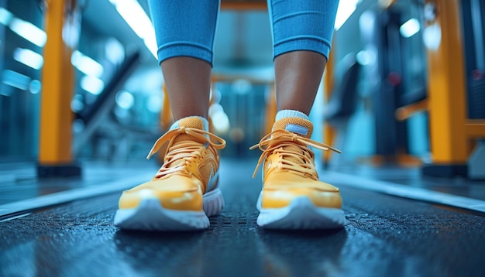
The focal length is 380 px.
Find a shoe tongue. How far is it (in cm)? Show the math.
Location: (296, 129)
Opposite edges: (294, 117), (297, 162)
Span in the image = sqrt((297 - 294)^2 + (162 - 117)^2) = 45 px
Real span: about 6.1 cm
Depth = focal length * real span / span in the image = 380 * 6.1 / 45 = 51.5 cm
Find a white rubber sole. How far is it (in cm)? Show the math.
Location: (169, 217)
Opposite edges: (115, 221), (221, 209)
Span in the image = sqrt((221 - 115)^2 + (221 - 209)^2) = 107 px
Real span: about 11.7 cm
Depth = focal length * real span / span in the image = 380 * 11.7 / 107 = 41.6 cm
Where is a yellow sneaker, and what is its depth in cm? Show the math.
Location: (295, 181)
Opposite edges: (279, 119), (307, 228)
Span in the image = sqrt((307 - 279)^2 + (228 - 119)^2) = 113 px
Real span: about 13.0 cm
Depth = focal length * real span / span in the image = 380 * 13.0 / 113 = 43.7 cm
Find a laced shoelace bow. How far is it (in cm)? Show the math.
Location: (290, 141)
Opposite edges: (251, 146), (340, 152)
Span in the image = sqrt((340 - 251)^2 + (152 - 146)^2) = 89 px
Real span: about 12.1 cm
Depth = focal length * real span / span in the image = 380 * 12.1 / 89 = 51.7 cm
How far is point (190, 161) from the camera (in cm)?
49.1
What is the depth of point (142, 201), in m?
0.398
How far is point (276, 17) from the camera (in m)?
0.545
